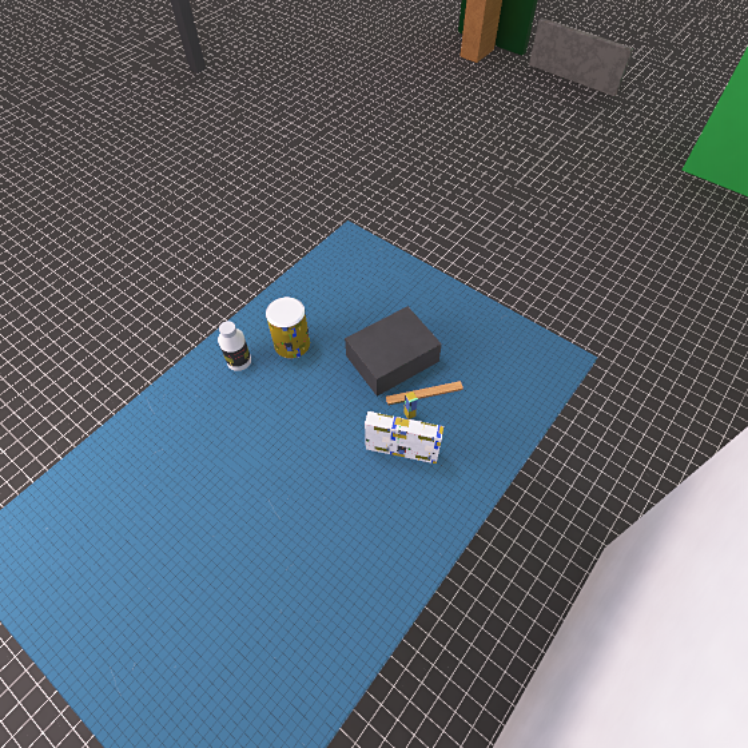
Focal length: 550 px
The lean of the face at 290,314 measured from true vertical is 89°.
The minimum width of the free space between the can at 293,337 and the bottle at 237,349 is 5.0 centimeters.
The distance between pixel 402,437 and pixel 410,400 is 8.3 centimeters.
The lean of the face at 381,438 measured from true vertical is 0°.
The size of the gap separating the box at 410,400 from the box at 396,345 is 5.7 centimeters.
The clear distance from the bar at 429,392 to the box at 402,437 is 7.5 centimeters.
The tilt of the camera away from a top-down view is 33°.
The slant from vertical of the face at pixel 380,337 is 90°.
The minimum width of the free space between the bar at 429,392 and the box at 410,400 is 1.8 centimeters.
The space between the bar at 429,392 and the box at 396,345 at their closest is 1.3 centimeters.
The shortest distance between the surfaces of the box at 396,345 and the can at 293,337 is 7.8 centimeters.
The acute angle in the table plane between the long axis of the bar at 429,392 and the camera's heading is 77°.
